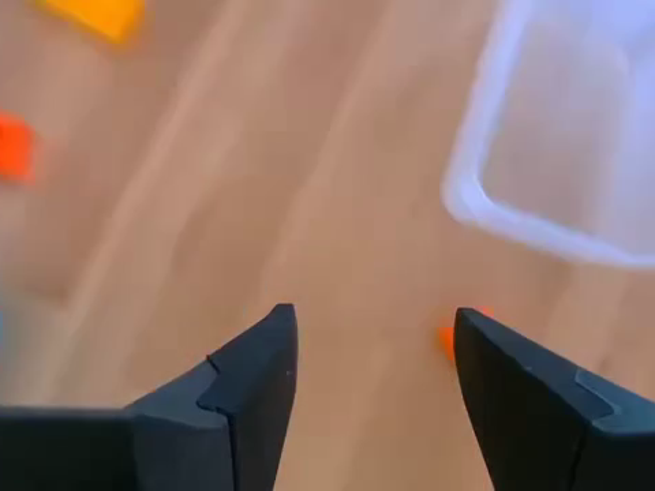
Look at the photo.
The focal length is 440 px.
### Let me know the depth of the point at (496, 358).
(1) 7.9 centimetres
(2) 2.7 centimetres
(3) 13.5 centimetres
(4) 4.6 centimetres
1

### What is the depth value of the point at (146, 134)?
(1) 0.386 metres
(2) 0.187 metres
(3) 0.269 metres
3

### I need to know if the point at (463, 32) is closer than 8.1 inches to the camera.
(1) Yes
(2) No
2

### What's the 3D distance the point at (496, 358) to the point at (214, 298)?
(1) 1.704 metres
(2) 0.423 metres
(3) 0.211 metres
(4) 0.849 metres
3

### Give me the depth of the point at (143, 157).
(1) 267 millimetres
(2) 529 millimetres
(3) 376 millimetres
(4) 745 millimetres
1

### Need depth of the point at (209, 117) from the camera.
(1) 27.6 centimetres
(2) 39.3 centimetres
1

